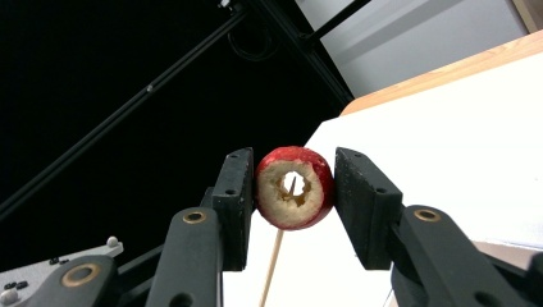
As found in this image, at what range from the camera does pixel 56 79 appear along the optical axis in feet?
3.281

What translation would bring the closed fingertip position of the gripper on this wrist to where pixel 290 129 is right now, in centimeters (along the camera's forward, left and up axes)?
(138.5, -9.3, 13.2)

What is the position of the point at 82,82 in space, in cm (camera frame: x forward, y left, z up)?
(103.8, 70.8, 26.6)

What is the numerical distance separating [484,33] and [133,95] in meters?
1.538

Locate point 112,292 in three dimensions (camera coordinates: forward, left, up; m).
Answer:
(0.052, 0.030, -0.026)

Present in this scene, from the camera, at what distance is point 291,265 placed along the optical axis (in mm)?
319

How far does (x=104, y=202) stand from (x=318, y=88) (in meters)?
1.129

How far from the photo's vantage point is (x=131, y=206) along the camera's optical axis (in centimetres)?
110.3

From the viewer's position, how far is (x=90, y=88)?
1.049 m

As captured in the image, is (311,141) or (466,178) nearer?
(466,178)

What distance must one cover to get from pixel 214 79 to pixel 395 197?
1.314 meters

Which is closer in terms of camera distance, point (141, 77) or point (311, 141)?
point (311, 141)

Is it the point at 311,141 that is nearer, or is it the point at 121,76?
the point at 311,141

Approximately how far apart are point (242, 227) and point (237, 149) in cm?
128.2

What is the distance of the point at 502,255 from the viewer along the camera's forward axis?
163 mm

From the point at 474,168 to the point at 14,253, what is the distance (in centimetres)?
127.1

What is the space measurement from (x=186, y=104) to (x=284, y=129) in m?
0.523

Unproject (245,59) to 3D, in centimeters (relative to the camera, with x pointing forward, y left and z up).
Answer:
(138.6, 12.8, 46.7)

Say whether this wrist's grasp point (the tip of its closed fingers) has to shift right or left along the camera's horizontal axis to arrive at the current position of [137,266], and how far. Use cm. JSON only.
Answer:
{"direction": "left", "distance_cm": 3.8}

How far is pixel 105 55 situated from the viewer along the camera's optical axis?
1.081 meters

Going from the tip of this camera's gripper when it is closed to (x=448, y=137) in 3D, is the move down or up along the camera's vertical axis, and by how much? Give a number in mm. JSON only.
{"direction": "up", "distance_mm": 23}

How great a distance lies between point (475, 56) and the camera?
0.407 meters

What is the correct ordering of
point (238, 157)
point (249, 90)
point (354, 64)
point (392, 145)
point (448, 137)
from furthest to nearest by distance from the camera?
1. point (354, 64)
2. point (249, 90)
3. point (392, 145)
4. point (448, 137)
5. point (238, 157)

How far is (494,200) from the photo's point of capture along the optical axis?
8.10 inches

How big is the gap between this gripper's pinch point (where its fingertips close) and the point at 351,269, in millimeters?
184

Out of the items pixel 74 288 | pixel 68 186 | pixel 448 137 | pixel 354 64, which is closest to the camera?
pixel 74 288

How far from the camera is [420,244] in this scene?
2.22 inches
